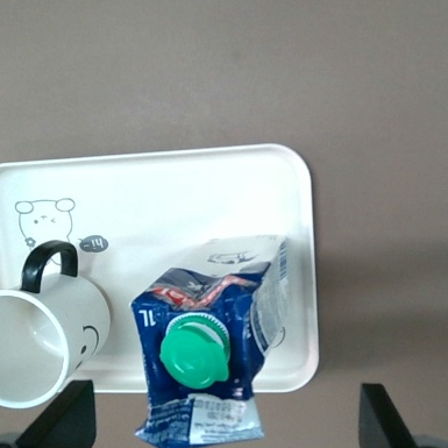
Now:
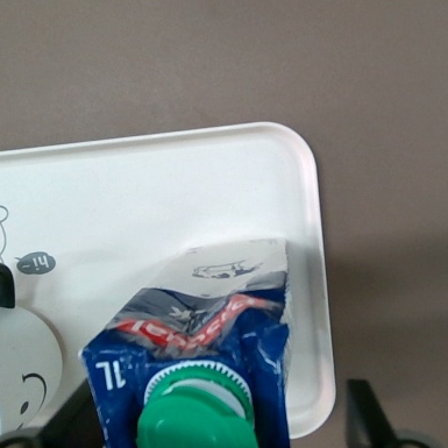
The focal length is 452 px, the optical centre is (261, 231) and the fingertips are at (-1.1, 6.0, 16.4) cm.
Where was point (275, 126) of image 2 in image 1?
[279, 147]
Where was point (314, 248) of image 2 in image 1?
[307, 244]
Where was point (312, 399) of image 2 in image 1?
[301, 363]
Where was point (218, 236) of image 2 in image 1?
[233, 231]
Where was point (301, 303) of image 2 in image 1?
[295, 287]
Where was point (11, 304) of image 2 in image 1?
[74, 273]
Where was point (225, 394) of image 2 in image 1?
[211, 332]
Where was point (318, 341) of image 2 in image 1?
[307, 317]
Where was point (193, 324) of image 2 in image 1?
[201, 293]
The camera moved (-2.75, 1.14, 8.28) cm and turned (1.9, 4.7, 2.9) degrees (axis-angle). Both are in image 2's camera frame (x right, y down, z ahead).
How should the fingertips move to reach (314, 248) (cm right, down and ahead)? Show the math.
In image 1: (307, 244)
Lens distortion: small
Without the rotation = (307, 244) rotated by (-1.9, -4.7, -2.9) degrees = (271, 258)
Disparity in x = 271 - 314 = -43 px
Pixels from centre = 271 - 261 = 10 px
Depth = (focal length · move right - pixels from centre · move ahead) / disparity = (452 · (-2.75) - 10 · 8.28) / (-43) = (-1243 - 82.8) / (-43) = -1325.8 / (-43) = 30.8 cm
Right of the camera = (x - centre x) · depth / focal length = (314 - 261) · 30.8 / 452 = 3.6 cm
Down from the camera = (y - centre y) · depth / focal length = (248 - 231) · 30.8 / 452 = 1.2 cm
From the fingertips = (right, down, depth) - fingertips = (3.6, 1.2, 30.8) - (-1.1, 6.0, 16.4) = (4.7, -4.8, 14.4) cm
If I closed now, would that point be between the fingertips? no
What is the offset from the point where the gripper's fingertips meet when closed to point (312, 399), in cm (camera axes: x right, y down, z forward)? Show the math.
In image 1: (301, 363)
Lens distortion: small
Without the rotation = (301, 363) rotated by (-1.9, -4.7, -2.9) degrees = (271, 378)
Disparity in x = 271 - 312 = -41 px
Pixels from centre = 271 - 261 = 10 px
Depth = (focal length · move right - pixels from centre · move ahead) / disparity = (452 · (-2.75) - 10 · 8.28) / (-41) = (-1243 - 82.8) / (-41) = -1325.8 / (-41) = 32.3 cm
Right of the camera = (x - centre x) · depth / focal length = (312 - 261) · 32.3 / 452 = 3.6 cm
Down from the camera = (y - centre y) · depth / focal length = (399 - 231) · 32.3 / 452 = 12.0 cm
From the fingertips = (right, down, depth) - fingertips = (3.6, 12.0, 32.3) - (-1.1, 6.0, 16.4) = (4.7, 6.0, 15.9) cm
If I closed now, would that point be between the fingertips? no
